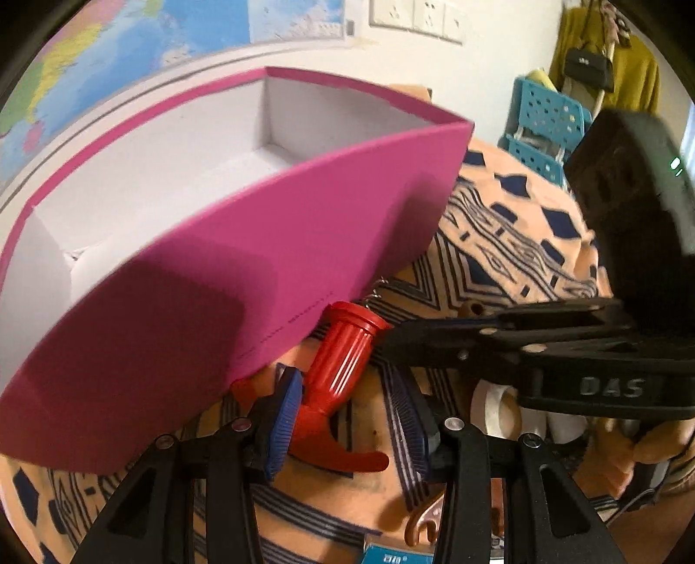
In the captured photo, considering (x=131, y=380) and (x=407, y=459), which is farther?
(x=407, y=459)

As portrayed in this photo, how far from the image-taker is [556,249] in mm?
206

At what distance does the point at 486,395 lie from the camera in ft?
0.362

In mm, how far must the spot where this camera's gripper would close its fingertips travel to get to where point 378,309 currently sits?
52

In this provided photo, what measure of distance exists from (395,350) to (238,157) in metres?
0.283

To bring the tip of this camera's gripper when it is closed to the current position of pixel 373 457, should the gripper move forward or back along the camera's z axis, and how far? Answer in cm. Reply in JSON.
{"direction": "back", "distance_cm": 2.1}

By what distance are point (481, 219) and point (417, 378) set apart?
0.169 m

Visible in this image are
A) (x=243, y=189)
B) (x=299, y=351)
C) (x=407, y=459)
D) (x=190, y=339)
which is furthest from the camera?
(x=299, y=351)

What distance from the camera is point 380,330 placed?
0.130 meters

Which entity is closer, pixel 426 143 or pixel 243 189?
pixel 243 189

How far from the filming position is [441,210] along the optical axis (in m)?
0.158

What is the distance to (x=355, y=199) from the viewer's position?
93 mm

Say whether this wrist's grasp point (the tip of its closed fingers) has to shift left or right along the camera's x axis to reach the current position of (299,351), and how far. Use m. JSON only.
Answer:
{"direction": "left", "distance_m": 0.028}

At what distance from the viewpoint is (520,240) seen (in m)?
0.209

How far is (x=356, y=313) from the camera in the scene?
0.128m

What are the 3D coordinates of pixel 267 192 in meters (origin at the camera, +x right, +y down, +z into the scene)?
(-0.022, -0.030, 0.065)

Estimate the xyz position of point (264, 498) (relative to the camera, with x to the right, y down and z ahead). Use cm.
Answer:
(-4.2, 9.7, 10.4)

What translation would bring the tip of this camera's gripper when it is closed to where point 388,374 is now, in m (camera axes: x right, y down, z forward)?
(0.022, 0.004, 0.014)

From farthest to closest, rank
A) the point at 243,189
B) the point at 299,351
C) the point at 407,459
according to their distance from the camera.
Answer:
the point at 299,351 > the point at 407,459 > the point at 243,189

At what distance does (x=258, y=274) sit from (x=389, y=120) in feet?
0.462

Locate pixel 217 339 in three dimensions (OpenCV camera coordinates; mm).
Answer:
(-50, 13, 94)

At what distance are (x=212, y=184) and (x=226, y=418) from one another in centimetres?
23.0

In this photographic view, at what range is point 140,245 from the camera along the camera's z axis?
0.616 feet

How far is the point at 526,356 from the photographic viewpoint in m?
0.066

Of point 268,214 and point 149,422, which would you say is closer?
point 268,214

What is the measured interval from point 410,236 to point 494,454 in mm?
125

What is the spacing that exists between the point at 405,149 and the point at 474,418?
0.399 feet
